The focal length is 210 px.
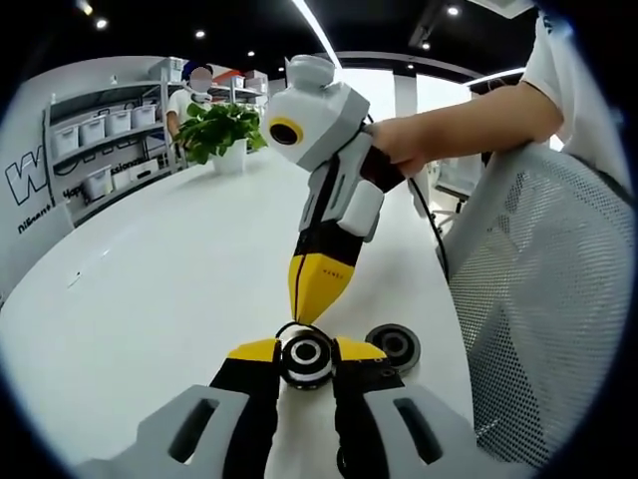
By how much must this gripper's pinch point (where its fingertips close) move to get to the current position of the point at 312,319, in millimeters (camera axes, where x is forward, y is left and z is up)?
(25, 5, 5)

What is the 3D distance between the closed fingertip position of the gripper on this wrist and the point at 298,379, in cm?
3.0

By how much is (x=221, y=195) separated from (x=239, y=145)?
0.30m

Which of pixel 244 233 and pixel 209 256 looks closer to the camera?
pixel 209 256

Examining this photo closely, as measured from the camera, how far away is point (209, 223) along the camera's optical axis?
1.156 ft

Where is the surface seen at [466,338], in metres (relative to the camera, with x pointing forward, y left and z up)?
(0.147, -0.143, -0.090)

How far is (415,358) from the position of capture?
0.12 meters

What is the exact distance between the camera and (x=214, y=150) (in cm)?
64.4

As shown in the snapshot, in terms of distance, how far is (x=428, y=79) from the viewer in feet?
12.40

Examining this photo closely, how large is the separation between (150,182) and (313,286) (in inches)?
106.41

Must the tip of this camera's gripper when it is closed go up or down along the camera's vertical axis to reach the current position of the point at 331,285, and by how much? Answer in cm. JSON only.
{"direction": "up", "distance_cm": 3.0}

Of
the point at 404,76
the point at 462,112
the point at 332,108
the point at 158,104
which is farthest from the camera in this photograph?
the point at 404,76

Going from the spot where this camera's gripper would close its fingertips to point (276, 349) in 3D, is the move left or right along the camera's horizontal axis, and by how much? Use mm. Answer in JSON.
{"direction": "left", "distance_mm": 23}

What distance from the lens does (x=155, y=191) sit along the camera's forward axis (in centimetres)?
69.2

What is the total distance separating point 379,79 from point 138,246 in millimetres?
6074

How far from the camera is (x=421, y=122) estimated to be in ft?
0.55

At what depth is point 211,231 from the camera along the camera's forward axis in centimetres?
32.4

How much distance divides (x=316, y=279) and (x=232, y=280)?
0.12m

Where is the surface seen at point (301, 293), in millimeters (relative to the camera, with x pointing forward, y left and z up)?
(139, 9, -34)

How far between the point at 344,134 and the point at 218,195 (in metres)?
0.45

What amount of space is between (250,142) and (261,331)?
0.72 m

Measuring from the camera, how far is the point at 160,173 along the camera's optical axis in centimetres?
180.5

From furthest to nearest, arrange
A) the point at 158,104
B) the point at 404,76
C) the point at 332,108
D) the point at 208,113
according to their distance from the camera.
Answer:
the point at 404,76 → the point at 158,104 → the point at 208,113 → the point at 332,108

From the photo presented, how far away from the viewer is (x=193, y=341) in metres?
0.15

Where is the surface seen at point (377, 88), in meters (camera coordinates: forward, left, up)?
(4.248, -1.625, 4.024)

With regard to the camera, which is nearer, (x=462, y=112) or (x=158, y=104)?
(x=462, y=112)
